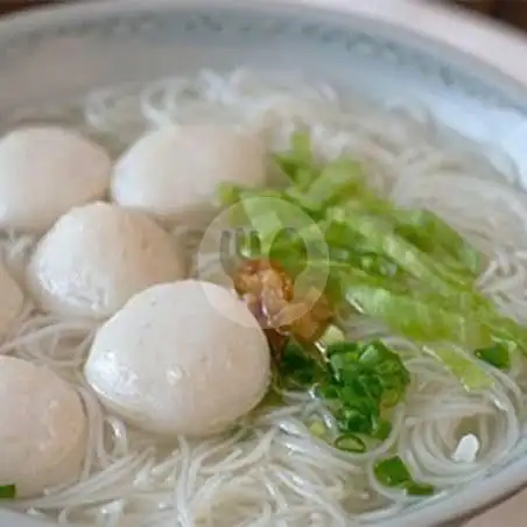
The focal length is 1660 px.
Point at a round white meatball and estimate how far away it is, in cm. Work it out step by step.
Pixel: (180, 359)
Opposite edges: (86, 366), (268, 352)
Size in the image = √((268 − 86)² + (366 − 352)²) = 183 px
Actual size ≈ 3.6 cm
Depth = focal length × actual size / size in the image = 1660 × 3.6 / 183 = 32.7 cm
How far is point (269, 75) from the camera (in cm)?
42.6
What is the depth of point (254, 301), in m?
0.344
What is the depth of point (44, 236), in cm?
36.0
